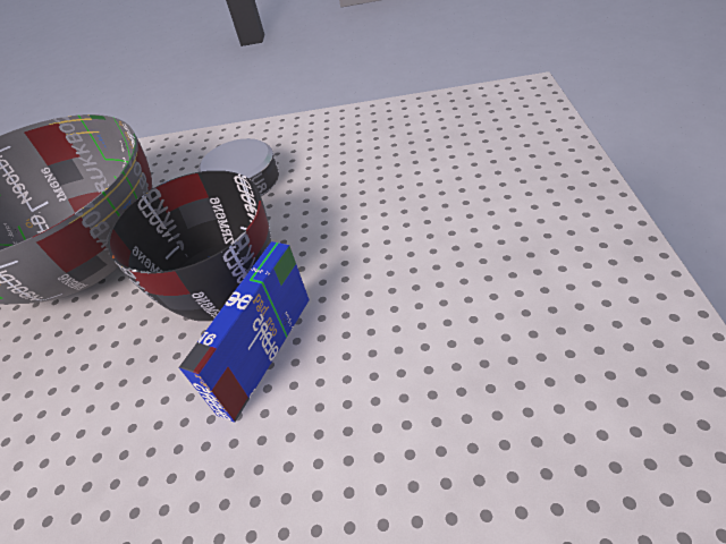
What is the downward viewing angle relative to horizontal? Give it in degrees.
approx. 46°
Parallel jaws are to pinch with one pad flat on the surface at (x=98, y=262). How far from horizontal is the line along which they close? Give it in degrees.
approx. 27°
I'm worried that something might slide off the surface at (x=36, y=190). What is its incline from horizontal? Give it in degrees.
approx. 59°
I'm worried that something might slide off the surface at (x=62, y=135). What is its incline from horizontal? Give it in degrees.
approx. 85°
